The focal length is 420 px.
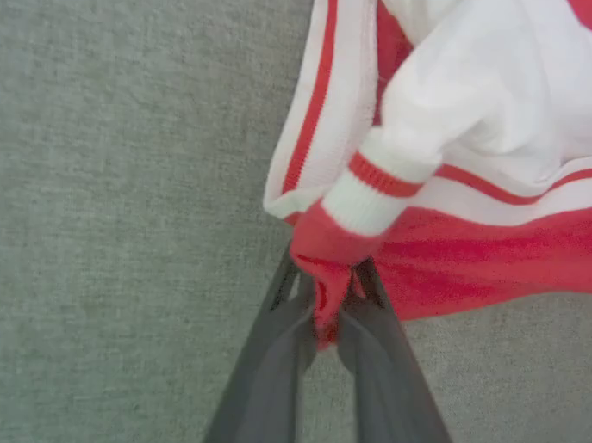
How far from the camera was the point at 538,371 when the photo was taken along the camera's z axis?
178 mm

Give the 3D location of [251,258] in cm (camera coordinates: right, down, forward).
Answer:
(-1.3, 1.0, 12.4)

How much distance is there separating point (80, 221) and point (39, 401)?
0.045m

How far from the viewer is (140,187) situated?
11.2 cm

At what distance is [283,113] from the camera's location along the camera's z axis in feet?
0.399

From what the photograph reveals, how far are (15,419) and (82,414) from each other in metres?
0.014

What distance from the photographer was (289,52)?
120 millimetres

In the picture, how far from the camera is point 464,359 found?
160 millimetres

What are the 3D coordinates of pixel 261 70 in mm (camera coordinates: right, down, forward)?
(-10, -43, 118)

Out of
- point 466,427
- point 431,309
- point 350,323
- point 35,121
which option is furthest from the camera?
point 466,427

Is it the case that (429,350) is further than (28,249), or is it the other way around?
(429,350)

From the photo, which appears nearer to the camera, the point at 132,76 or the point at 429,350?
the point at 132,76

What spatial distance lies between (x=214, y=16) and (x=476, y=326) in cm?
14.0

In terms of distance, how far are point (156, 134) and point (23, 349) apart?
6.0cm

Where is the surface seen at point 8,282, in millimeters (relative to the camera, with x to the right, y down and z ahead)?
(-66, 14, 106)

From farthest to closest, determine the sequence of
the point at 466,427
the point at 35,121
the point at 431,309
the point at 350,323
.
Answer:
the point at 466,427 > the point at 431,309 > the point at 35,121 > the point at 350,323

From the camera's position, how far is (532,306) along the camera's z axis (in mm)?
171

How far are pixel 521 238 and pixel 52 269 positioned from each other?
0.447 feet

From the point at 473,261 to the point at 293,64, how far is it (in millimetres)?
83

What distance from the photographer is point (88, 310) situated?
4.43 inches

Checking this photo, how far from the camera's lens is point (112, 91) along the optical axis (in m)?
0.106

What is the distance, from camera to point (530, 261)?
0.143m

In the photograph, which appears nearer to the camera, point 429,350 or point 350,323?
point 350,323
